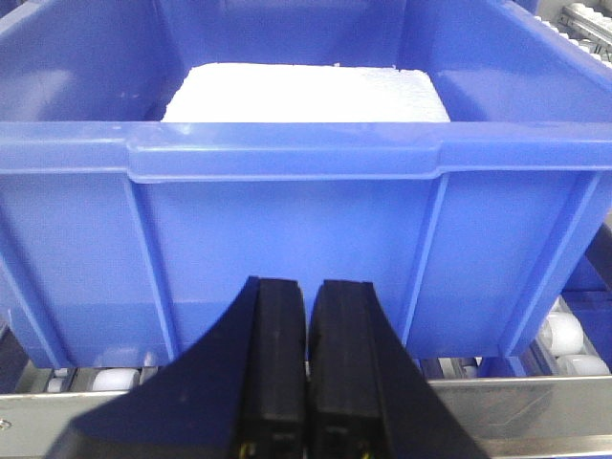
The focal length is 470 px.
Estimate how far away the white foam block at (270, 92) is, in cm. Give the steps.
True size ≈ 25.3 cm
Opposite edges: (176, 92), (438, 94)
Apparent size = √((438 - 176)² + (94 - 92)²) = 262 px
Depth = focal length × true size / apparent size = 470 × 25.3 / 262 = 45.4 cm
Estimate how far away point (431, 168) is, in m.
0.19
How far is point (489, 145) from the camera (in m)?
0.19
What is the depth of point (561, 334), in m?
0.33
